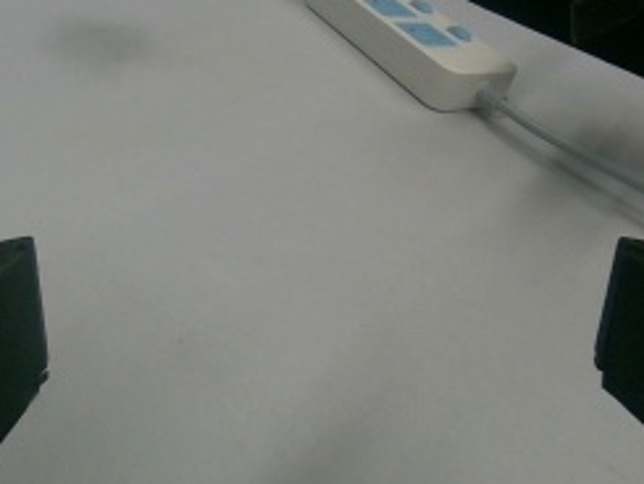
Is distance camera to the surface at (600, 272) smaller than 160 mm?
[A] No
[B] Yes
[A] No
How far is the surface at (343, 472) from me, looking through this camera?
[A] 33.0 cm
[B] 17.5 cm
[B] 17.5 cm
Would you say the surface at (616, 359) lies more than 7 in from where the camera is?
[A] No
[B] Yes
[A] No
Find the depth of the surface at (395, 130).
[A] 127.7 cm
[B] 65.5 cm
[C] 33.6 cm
[C] 33.6 cm
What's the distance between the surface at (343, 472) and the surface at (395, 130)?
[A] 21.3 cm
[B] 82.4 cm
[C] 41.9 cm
[A] 21.3 cm
